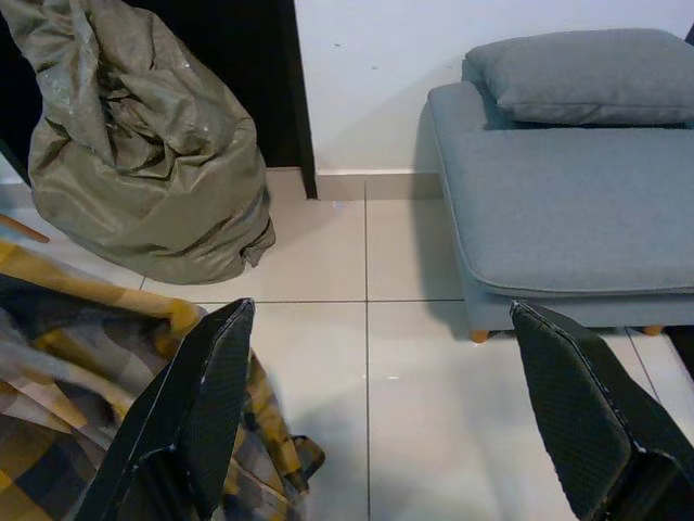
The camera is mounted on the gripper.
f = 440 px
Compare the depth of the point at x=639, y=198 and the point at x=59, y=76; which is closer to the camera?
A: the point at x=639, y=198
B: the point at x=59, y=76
A
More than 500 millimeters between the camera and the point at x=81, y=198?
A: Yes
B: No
A
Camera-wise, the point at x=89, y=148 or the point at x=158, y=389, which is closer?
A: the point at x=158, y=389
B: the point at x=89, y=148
A
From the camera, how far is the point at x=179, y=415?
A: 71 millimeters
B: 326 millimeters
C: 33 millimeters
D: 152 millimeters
A
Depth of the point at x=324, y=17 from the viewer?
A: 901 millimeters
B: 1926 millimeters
A
